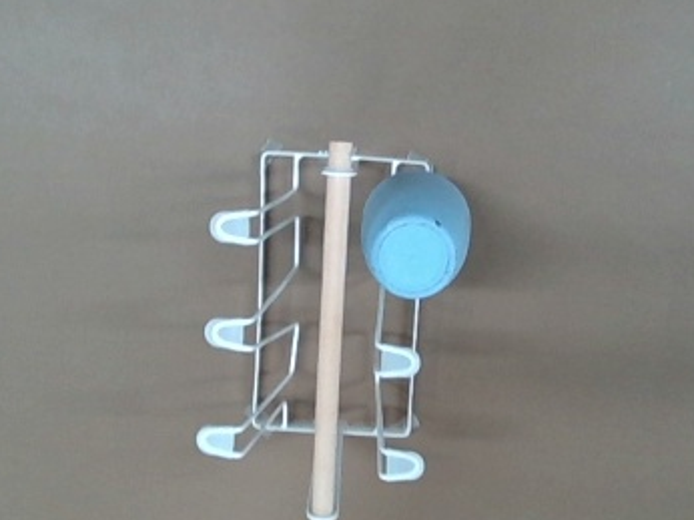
Is the spot at pixel <293, 432> less than 50 inches out from the lens? yes
please estimate depth for the spot at pixel <103, 39>
(in inches) Digits only. 24.3
Please tell me the depth of the spot at pixel <185, 79> as seen from the camera. (in inches) Digits only. 24.4
Estimate the depth separation of the spot at pixel <147, 219> relative to the spot at pixel <446, 217>. (in inches) Digits only. 6.1
camera to the spot at pixel <648, 57> distance pls
(in inches) Digits only. 23.8
Give me the range from the camera to the spot at pixel <259, 446>. (in inches) Digits only. 26.3
